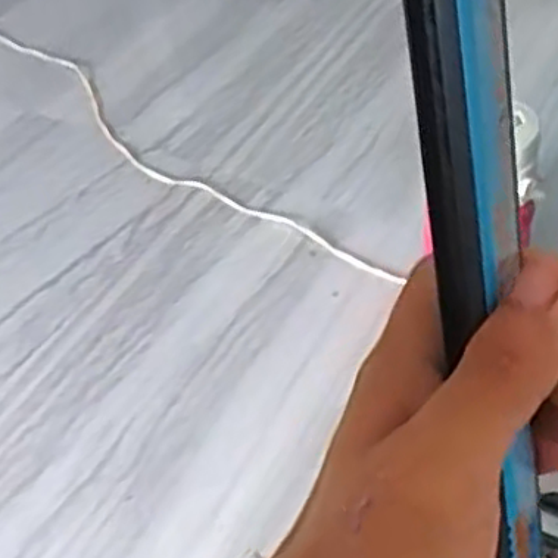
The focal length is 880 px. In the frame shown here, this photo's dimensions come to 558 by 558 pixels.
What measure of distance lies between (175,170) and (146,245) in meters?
0.171

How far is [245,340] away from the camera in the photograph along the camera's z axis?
1.020m

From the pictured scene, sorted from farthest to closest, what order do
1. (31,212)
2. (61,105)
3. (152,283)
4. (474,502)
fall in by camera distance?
(61,105)
(31,212)
(152,283)
(474,502)

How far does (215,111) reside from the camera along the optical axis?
4.655ft

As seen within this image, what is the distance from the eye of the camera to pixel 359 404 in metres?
0.224

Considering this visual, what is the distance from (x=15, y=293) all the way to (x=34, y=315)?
0.173 ft

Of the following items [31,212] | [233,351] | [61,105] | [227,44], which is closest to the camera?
[233,351]

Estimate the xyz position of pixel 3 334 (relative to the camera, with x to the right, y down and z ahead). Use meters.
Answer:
(-0.326, 0.068, 1.081)

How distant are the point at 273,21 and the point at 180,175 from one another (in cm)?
49.4

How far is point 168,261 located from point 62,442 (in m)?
0.286

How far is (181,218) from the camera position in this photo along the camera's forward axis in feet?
4.017

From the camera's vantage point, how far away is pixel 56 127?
142.5 centimetres

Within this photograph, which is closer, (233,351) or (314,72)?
(233,351)

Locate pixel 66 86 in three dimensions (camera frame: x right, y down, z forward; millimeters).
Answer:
(-347, -317, 1509)

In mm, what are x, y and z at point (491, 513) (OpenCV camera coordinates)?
(45, 50, 183)

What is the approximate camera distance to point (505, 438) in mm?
184

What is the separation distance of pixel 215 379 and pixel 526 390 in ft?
2.680

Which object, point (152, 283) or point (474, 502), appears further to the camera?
point (152, 283)

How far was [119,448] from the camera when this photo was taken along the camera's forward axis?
37.30 inches

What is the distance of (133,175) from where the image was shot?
1.318m

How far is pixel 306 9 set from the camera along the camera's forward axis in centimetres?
164.0

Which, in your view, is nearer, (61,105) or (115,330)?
(115,330)

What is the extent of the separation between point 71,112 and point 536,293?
1342 mm
